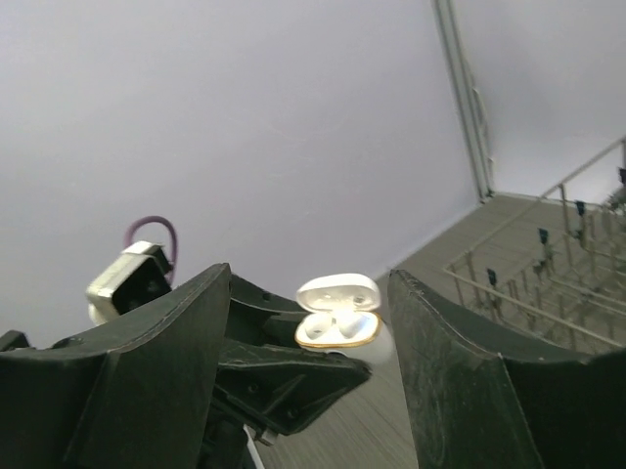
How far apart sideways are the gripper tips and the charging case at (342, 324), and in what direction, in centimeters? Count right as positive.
1.7
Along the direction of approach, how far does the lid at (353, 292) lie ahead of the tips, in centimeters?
2.5
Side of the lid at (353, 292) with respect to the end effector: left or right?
right
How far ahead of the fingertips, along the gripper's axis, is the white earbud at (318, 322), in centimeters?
1.6
